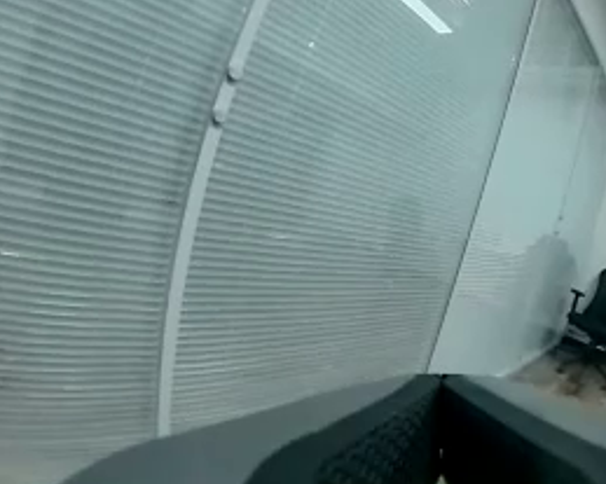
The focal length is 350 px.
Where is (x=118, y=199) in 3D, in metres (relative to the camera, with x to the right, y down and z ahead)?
(-0.444, -0.090, 0.862)

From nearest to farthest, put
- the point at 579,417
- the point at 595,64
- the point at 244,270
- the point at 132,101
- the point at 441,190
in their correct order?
the point at 579,417
the point at 132,101
the point at 244,270
the point at 441,190
the point at 595,64

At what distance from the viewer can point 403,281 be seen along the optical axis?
1.483 m

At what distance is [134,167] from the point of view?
85.9cm

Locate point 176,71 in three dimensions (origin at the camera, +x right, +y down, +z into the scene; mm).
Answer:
(-323, -394, 825)

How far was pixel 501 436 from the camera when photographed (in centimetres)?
7.2

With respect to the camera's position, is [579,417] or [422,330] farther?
[422,330]

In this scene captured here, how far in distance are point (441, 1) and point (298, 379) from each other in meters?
1.551

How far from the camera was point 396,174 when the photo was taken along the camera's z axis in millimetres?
1275

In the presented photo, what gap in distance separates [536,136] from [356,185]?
1.452m

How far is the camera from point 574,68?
1.851 metres

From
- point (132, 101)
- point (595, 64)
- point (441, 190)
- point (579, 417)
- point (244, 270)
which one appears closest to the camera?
point (579, 417)

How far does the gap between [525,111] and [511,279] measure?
1150 millimetres

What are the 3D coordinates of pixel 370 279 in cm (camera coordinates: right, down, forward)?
(25.5, 14.9, 136.8)

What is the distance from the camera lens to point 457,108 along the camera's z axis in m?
1.339

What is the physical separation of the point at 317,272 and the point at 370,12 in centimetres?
88.5

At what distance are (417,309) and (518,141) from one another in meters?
1.129

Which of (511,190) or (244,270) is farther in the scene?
(511,190)

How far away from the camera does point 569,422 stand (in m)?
0.062

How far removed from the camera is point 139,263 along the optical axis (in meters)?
0.934

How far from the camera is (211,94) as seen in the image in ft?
2.900

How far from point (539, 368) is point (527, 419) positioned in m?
3.666
